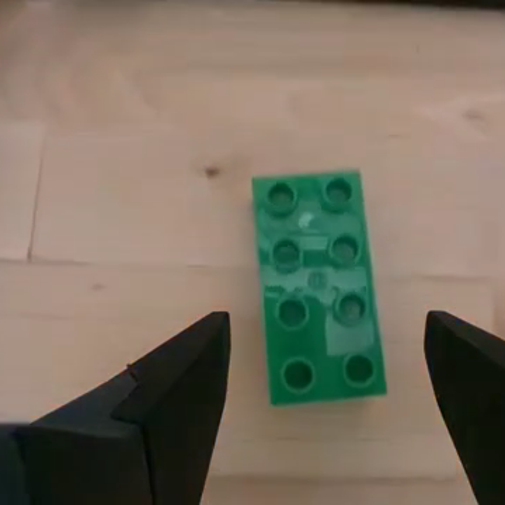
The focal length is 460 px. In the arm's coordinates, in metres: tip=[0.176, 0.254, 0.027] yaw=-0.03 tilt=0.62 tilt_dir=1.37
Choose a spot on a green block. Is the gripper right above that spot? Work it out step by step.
Green block: at (312, 285)
Spot straight below the gripper: (308, 342)
Error right in the picture ≈ 0.002 m
Error up in the picture ≈ 0.016 m
Picture right, in the arm's axes = (cos(yaw), sin(yaw)) = (cos(-0.03), sin(-0.03)) = (1.000, -0.030)
Picture up, in the arm's axes = (-sin(yaw), cos(yaw)) = (0.030, 1.000)
Move = error right · picture right + error up · picture up = 0.002 · (1.000, -0.030) + 0.016 · (0.030, 1.000) = (0.002, 0.016) m
Target = tip + move = (0.176, 0.254) + (0.002, 0.016) = (0.178, 0.270) m
Length of the move = √(0.002² + 0.016²) = 0.016 m
Lined up (within 0.02 m)? 0.016 < 0.02, so yes
